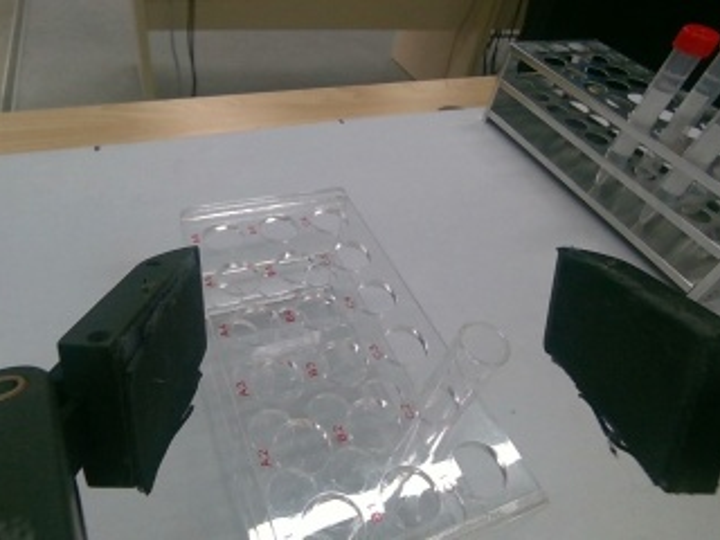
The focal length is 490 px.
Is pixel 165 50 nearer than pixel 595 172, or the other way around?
pixel 595 172

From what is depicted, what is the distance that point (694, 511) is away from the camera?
23.0cm

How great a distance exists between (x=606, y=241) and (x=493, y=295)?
0.119 metres

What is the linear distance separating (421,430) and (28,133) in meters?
0.394

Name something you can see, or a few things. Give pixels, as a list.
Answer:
- clear uncapped tube (457,372)

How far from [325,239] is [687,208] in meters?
0.253

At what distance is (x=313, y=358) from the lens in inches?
6.67

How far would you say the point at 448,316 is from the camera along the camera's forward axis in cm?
28.9

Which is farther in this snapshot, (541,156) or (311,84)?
(311,84)

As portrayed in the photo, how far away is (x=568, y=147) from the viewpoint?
15.97 inches

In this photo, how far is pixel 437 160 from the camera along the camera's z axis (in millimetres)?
407

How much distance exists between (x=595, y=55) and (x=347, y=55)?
2013 millimetres

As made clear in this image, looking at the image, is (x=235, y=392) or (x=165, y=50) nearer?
(x=235, y=392)

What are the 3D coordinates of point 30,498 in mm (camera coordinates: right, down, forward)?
(-31, 22, 44)

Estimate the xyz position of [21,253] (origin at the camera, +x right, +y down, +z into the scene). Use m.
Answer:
(-0.192, -0.010, 0.263)

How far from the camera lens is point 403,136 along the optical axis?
0.428m

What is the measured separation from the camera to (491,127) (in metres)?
0.465

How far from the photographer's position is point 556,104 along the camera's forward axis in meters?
0.409
